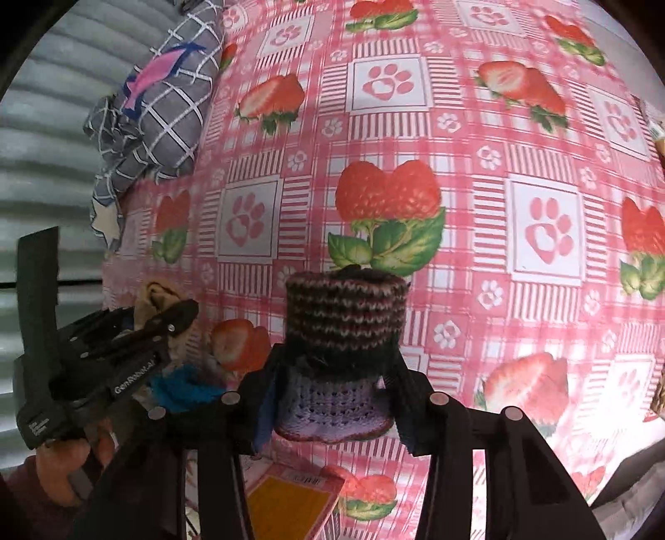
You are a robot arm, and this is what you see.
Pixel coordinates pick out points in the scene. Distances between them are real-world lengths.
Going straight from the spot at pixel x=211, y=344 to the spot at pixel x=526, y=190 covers 12.1 inches.
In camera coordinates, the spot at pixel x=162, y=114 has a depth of 7.5 inches.
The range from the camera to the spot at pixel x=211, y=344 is 9.1 inches.
